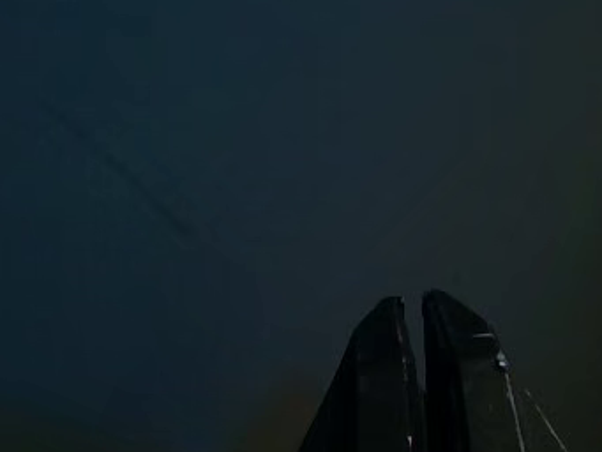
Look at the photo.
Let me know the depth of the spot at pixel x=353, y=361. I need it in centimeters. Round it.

around 9 centimeters

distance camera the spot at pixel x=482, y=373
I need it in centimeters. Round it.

around 8 centimeters

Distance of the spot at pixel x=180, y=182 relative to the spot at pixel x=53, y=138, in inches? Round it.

around 1 inch

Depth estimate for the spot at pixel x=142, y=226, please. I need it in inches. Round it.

around 5 inches

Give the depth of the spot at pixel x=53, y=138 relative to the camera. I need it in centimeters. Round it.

around 10 centimeters

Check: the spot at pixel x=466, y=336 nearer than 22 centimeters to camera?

yes

